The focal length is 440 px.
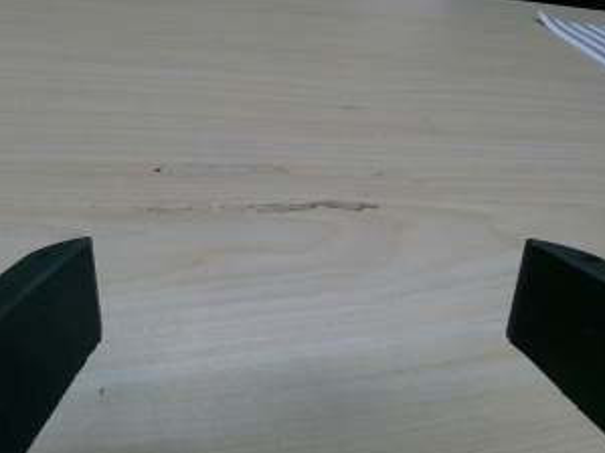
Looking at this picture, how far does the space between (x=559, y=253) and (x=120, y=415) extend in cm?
10.8

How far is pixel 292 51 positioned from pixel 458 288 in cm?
19.7

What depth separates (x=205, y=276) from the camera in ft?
0.487

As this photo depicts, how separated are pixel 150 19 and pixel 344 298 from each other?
0.242 m

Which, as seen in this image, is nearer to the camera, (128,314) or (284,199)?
(128,314)

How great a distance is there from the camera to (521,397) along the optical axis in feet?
0.468

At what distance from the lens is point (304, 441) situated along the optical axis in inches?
4.63

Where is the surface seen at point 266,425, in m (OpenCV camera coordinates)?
(-0.010, 0.054, 0.118)

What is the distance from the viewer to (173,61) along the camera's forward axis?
0.251 m

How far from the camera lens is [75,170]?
171 millimetres

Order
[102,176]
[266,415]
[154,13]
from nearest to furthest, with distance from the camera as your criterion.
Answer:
[266,415] → [102,176] → [154,13]

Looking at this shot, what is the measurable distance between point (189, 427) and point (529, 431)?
99 millimetres

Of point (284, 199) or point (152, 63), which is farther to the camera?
point (152, 63)

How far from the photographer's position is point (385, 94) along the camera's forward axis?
276mm

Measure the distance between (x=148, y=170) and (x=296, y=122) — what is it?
0.085 meters

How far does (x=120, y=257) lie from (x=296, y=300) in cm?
6.2

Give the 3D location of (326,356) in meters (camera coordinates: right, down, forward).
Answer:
(0.007, 0.040, 0.137)

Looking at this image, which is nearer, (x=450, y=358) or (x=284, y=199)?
(x=450, y=358)

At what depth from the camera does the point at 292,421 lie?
0.120 m

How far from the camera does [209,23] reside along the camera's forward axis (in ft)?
0.985

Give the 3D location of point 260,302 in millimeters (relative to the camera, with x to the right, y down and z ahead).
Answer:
(-14, 25, 146)

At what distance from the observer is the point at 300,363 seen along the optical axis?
0.134 meters

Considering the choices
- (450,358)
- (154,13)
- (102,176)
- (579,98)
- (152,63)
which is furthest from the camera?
(579,98)
